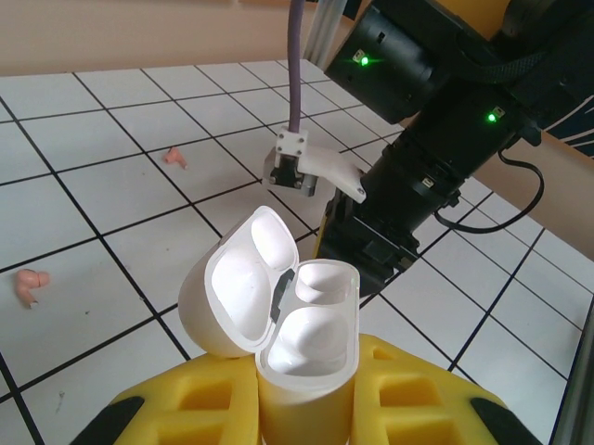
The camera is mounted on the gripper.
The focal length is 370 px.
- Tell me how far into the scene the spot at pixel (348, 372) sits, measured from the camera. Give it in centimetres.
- 7.0 centimetres.
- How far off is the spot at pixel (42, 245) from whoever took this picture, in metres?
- 0.314 metres.
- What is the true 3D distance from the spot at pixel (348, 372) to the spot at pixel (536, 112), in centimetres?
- 20.4 centimetres.
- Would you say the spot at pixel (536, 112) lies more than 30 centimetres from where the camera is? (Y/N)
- N.
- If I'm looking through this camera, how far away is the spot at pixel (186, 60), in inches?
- 25.4 inches.
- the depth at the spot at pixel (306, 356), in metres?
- 0.078 metres.
